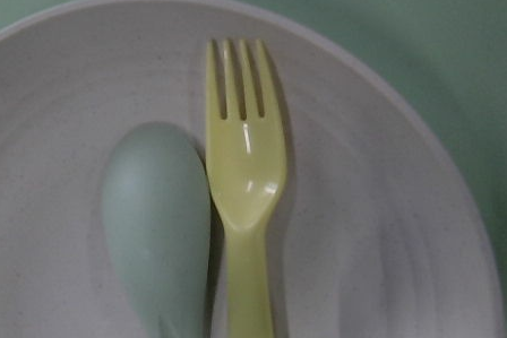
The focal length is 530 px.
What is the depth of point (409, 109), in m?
0.136
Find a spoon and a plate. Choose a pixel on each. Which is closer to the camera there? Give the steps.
Spoon: at (154, 195), depth ~ 16.0 cm
Plate: at (3, 334), depth ~ 18.9 cm
Compare the depths: 16.0 < 18.9
Closer: spoon
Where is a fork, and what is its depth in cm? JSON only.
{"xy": [245, 136], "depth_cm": 16.0}
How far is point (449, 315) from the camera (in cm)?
15.2
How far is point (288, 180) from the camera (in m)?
0.167
